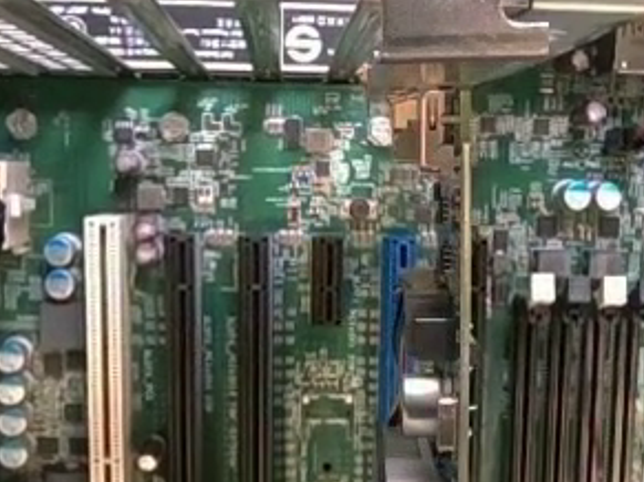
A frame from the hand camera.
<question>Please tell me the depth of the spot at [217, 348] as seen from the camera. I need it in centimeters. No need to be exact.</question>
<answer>~25 cm</answer>
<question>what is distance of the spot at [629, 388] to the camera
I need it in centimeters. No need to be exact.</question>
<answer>~25 cm</answer>
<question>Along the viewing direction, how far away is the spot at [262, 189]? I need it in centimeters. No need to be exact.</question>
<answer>~25 cm</answer>
